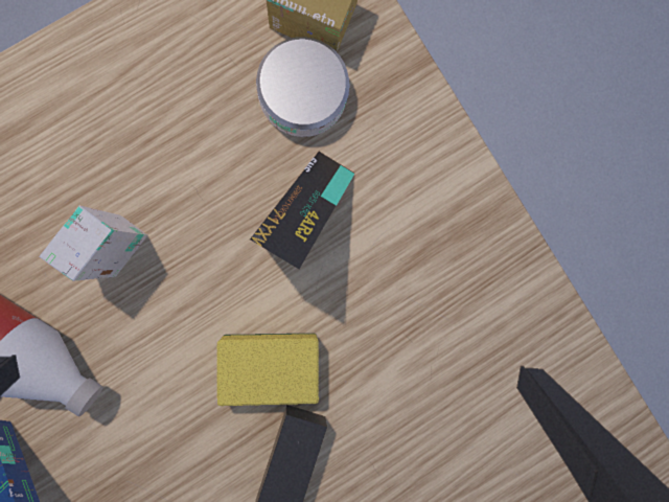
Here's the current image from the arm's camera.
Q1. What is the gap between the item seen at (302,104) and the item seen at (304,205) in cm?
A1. 1.5cm

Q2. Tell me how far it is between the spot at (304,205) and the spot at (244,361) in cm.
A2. 15.0cm

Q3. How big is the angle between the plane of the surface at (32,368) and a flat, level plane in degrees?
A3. 32 deg

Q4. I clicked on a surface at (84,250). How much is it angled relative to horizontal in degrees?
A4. 0 deg

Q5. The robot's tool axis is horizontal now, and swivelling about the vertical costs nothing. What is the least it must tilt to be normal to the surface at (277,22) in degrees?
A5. 0 deg

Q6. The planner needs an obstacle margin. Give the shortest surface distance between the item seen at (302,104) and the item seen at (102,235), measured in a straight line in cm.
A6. 15.8cm

